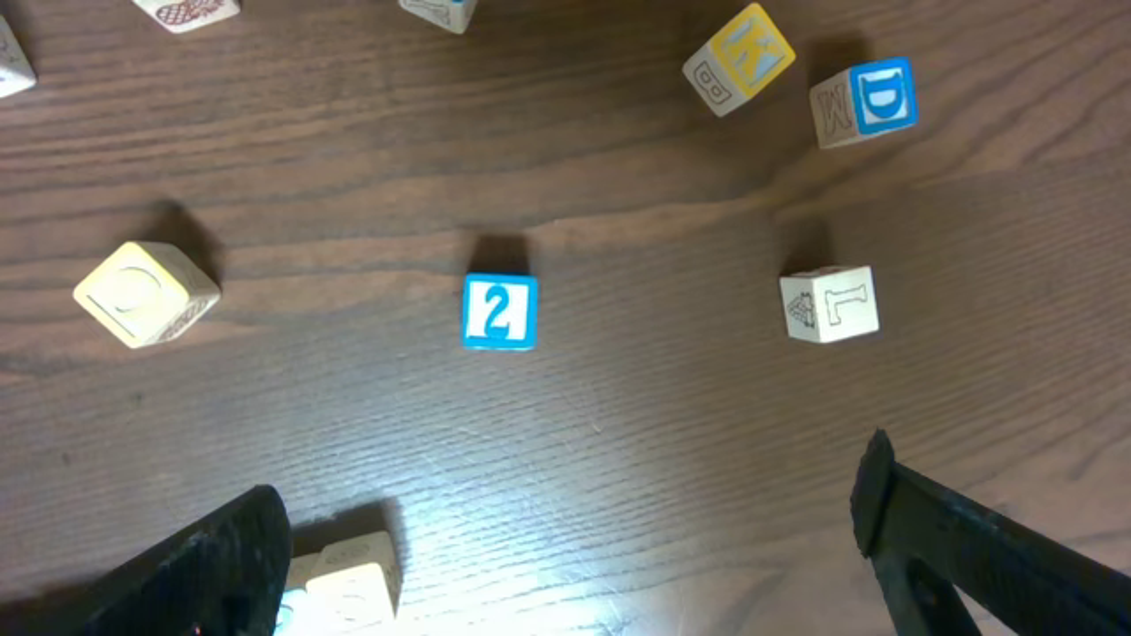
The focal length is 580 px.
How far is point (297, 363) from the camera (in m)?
0.251
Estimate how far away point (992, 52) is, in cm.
29.2
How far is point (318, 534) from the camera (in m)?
0.258
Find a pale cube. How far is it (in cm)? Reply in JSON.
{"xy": [145, 290], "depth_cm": 21.2}
